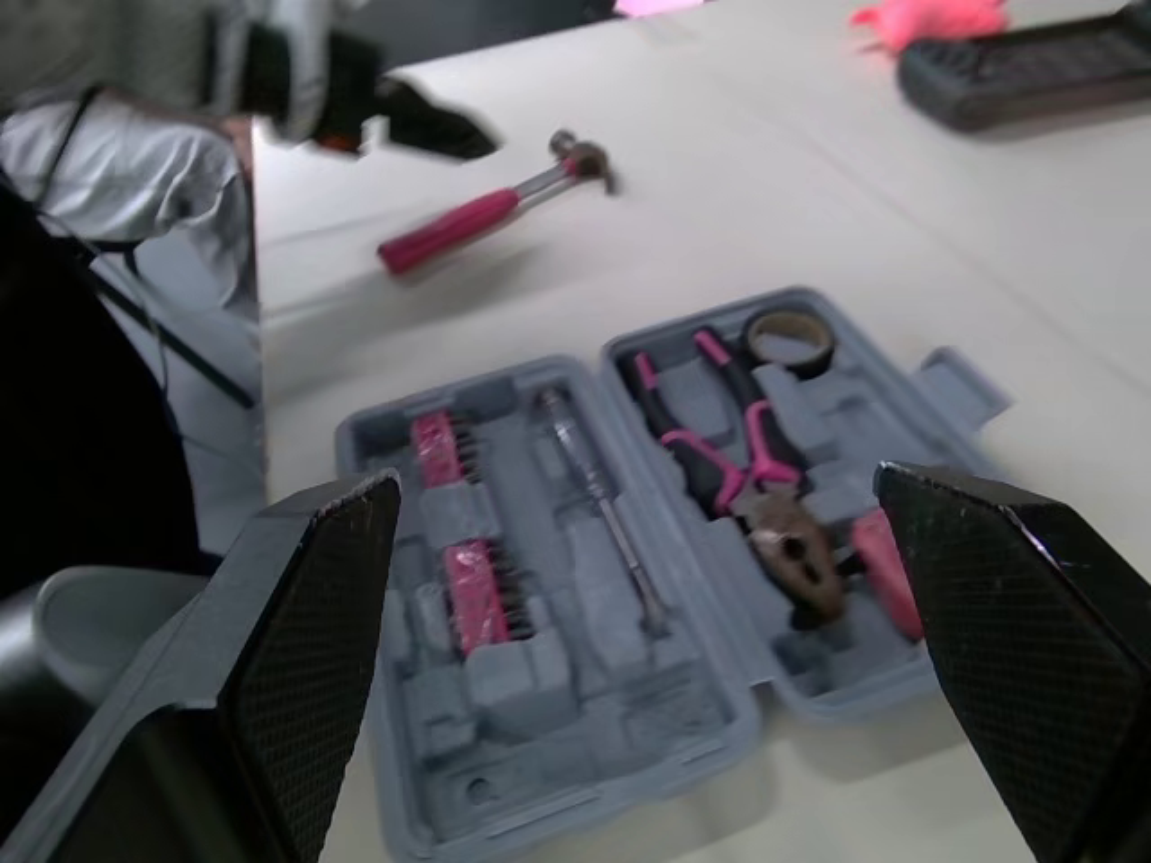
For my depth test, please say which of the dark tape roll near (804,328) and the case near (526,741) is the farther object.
dark tape roll

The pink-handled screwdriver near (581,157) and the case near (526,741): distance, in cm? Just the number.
39.2

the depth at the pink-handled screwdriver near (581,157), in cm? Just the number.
48.7

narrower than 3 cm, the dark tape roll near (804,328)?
No

